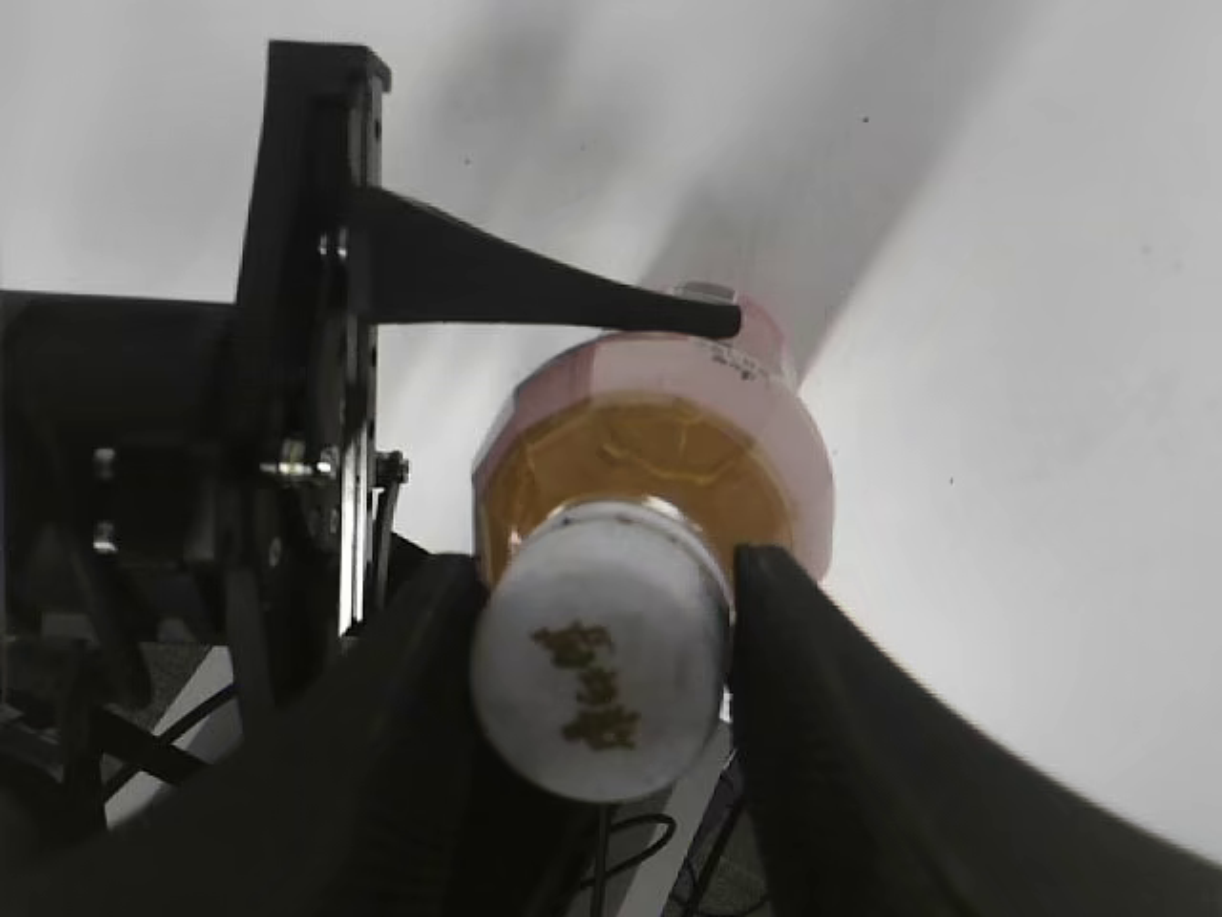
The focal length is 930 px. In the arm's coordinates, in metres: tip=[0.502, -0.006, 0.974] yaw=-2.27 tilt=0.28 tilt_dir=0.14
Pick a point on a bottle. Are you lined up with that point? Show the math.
Bottle: at (652, 453)
Going straight down, the gripper lands at: (606, 620)
Error right in the picture ≈ 0.002 m
Error up in the picture ≈ 0.018 m
Picture right, in the arm's axes = (cos(yaw), sin(yaw)) = (cos(-2.27), sin(-2.27)) = (-0.644, -0.765)
Picture up, in the arm's axes = (-sin(yaw), cos(yaw)) = (0.765, -0.644)
Move = error right · picture right + error up · picture up = 0.002 · (-0.644, -0.765) + 0.018 · (0.765, -0.644) = (0.012, -0.013) m
Goal = tip + move = (0.502, -0.006) + (0.012, -0.013) = (0.514, -0.019) m
Distance to move = √(0.012² + (-0.013)²) = 0.018 m
Lined up (within 0.02 m)? 0.018 < 0.02, so yes
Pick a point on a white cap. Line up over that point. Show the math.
White cap: at (604, 625)
Going straight down, the gripper lands at: (606, 620)
Error right in the picture ≈ 0.004 m
Error up in the picture ≈ 0.010 m
Picture right, in the arm's axes = (cos(yaw), sin(yaw)) = (cos(-2.27), sin(-2.27)) = (-0.644, -0.765)
Picture up, in the arm's axes = (-sin(yaw), cos(yaw)) = (0.765, -0.644)
Move = error right · picture right + error up · picture up = 0.004 · (-0.644, -0.765) + 0.010 · (0.765, -0.644) = (0.005, -0.010) m
Goal = tip + move = (0.502, -0.006) + (0.005, -0.010) = (0.507, -0.016) m
Distance to move = √(0.005² + (-0.010)²) = 0.011 m
Lined up to begin with (within 0.02 m)? 0.011 < 0.02, so yes
